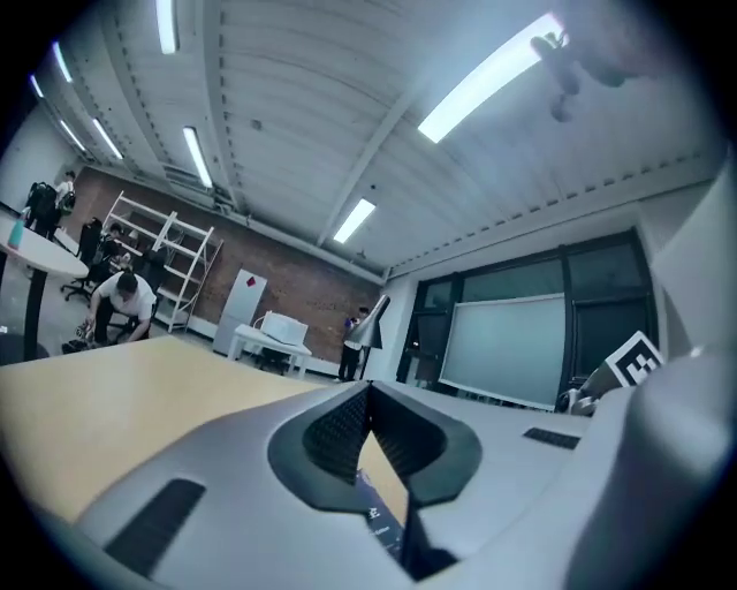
Along the viewing direction, how far away is the spot at pixel [342, 184]? (in m) No need to be exact.
2.1 meters.
Along the viewing direction, how far away is the spot at pixel [425, 356]? (in m) No need to be exact.
2.9 meters.
Along the viewing direction, how far away is the spot at pixel [371, 167]? (in m) No need to be exact.
1.8 meters.
